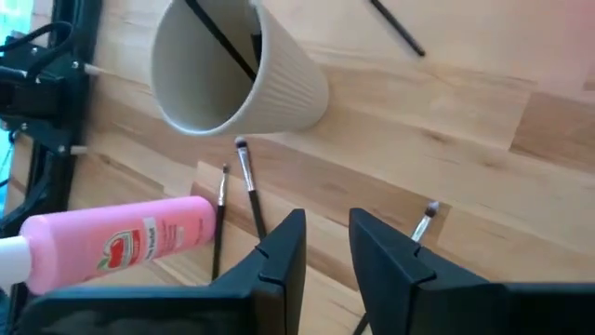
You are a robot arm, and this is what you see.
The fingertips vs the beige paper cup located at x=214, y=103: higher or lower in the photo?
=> The fingertips are lower in the photo.
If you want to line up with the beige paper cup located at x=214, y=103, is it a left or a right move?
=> From what I can see, left.
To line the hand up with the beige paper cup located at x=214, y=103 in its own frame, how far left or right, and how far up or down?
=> You'd move 69 millimetres left and 26 millimetres up.
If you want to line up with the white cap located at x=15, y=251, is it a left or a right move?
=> From what I can see, left.
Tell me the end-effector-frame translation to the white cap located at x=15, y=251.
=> Shift 174 millimetres left, 48 millimetres down and 45 millimetres forward.
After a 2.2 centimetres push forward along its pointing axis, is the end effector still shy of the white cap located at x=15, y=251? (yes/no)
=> yes
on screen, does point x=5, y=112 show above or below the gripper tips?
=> In the image, point x=5, y=112 is above the gripper tips.
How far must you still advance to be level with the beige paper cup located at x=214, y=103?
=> It's 102 millimetres.
